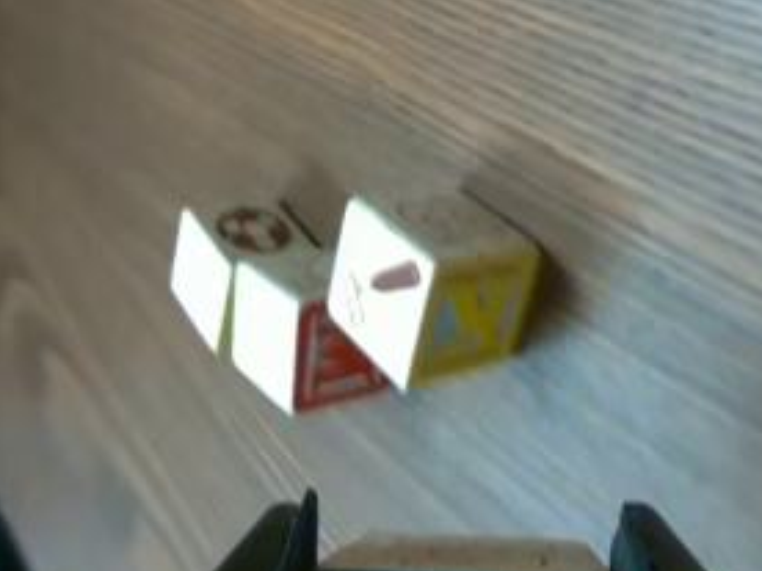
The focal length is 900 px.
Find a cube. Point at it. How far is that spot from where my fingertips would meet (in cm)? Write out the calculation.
Where the fingertips would meet: pixel (467, 549), depth ≈ 9.5 cm
Cube: pixel (437, 266), depth ≈ 16.9 cm
Ahead = object depth − fingertip depth = 16.9 − 9.5 = 7.4 cm
Right of the fingertips ≈ -0.6 cm
Down from the fingertips ≈ -2.6 cm
Distance = √(ahead² + right² + down²) = √(7.4² + (-0.6)² + (-2.6)²) = 7.9 cm
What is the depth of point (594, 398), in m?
0.181
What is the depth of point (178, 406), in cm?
34.7
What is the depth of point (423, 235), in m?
0.177
